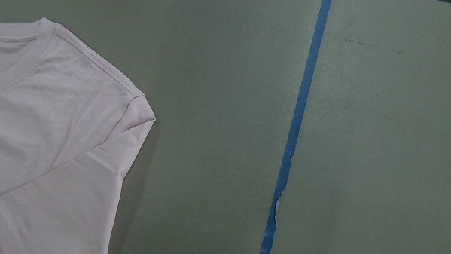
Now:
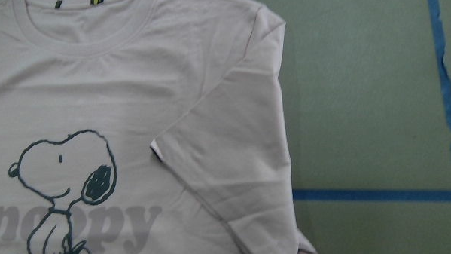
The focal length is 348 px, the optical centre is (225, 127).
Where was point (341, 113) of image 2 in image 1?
[170, 227]
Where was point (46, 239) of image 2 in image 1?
out of view
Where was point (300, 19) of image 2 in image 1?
[169, 120]
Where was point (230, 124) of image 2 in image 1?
[66, 207]
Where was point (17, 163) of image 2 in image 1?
out of view
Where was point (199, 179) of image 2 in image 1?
out of view
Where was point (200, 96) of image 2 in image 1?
[49, 169]
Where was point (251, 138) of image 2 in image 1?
[79, 227]
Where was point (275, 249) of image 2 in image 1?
out of view
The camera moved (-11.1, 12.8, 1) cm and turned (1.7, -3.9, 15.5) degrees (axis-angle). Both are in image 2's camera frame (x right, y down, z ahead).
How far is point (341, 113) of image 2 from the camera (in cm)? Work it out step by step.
In image 1: (170, 227)
Lens distortion: small
Without the rotation = (170, 227) rotated by (-1.7, 3.9, -15.5) degrees = (223, 246)
Shift in y = 246 - 113 = 133 px
Pixels from centre = 246 - 127 = 119 px
Depth = (focal length * move down - pixels from centre * move ahead) / shift = (348 * 12.8 - 119 * 1) / 133 = (4454.4 - 119) / 133 = 4335.4 / 133 = 32.6 cm
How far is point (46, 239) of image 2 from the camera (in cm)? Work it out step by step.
In image 1: out of view, so can't triangulate
Estimated depth ~ 33.9 cm
